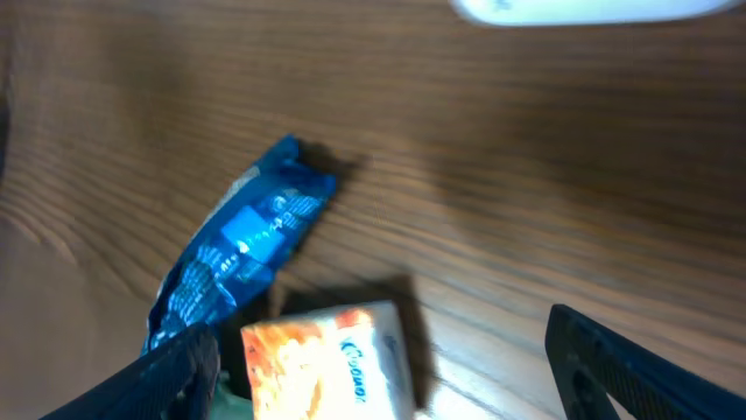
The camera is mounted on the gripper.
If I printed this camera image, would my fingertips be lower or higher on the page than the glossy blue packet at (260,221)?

lower

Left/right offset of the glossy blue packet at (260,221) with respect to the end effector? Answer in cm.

5 cm to the left

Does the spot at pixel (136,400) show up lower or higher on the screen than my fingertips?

lower

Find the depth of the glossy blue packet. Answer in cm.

16 cm

